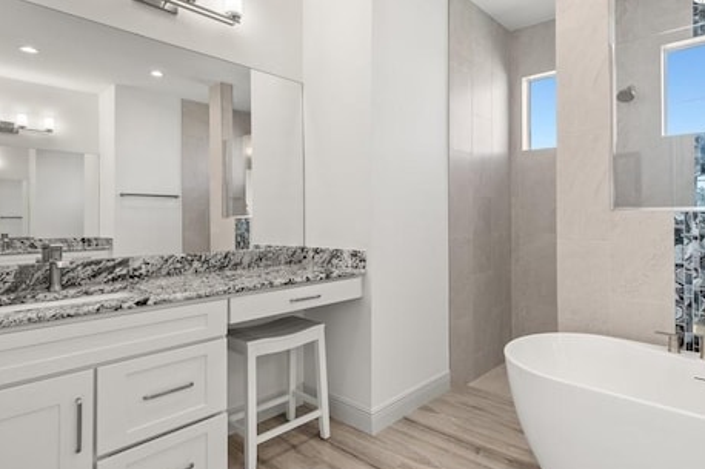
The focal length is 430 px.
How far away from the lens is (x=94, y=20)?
1994mm

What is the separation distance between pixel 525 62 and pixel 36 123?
3.18 meters

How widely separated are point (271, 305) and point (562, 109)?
1811 mm

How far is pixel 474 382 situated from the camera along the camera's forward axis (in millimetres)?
2983

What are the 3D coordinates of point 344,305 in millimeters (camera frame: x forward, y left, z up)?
(2461, 32, -398)

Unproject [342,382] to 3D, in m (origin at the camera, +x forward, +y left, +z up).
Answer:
(2.47, 0.04, -0.84)

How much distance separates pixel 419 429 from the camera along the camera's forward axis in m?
2.33

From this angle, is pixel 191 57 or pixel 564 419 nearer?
pixel 564 419

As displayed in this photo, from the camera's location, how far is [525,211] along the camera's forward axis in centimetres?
333

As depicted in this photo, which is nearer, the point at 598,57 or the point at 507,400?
the point at 598,57

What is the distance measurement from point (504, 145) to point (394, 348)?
1.90 m

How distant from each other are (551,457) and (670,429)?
470 mm

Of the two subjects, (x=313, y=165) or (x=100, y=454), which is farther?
(x=313, y=165)

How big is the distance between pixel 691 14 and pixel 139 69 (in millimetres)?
3207

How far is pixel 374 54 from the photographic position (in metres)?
2.29

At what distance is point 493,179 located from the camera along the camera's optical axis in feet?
10.5

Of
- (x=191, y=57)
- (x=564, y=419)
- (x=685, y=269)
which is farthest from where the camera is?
(x=191, y=57)

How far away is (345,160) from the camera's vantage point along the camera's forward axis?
2426 mm

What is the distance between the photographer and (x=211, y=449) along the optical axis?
68.8 inches

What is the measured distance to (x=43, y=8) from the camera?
6.16ft

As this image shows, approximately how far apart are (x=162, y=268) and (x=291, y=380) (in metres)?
0.89

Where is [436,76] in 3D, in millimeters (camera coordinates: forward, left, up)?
(2693, -549, 1016)

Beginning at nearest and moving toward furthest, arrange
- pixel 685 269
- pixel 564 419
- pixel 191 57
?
pixel 564 419
pixel 685 269
pixel 191 57
